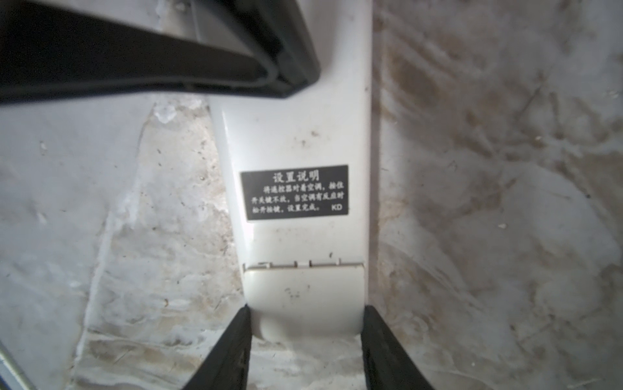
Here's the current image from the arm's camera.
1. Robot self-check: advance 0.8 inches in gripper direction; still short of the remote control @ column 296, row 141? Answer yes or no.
No.
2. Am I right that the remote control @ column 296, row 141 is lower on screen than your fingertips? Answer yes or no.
No.
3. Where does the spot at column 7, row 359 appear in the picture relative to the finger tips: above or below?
Below.
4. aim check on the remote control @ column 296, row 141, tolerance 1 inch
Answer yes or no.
No.
